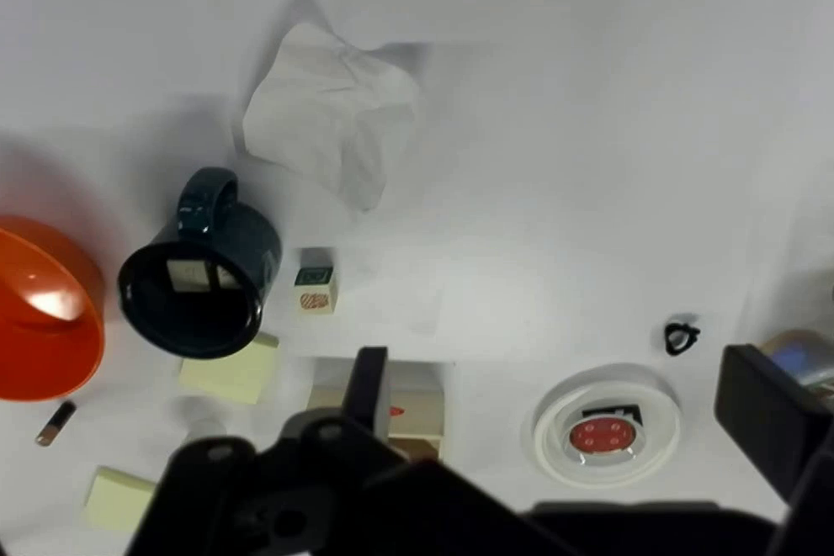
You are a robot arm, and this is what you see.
To shove the dark mug toward the middle of the image, which side of it do you press on, right or left?
Answer: Left.
If an object sitting exactly at the photo's centre swapped places with the dark mug, which way would that object move, right or left?
Answer: Left.
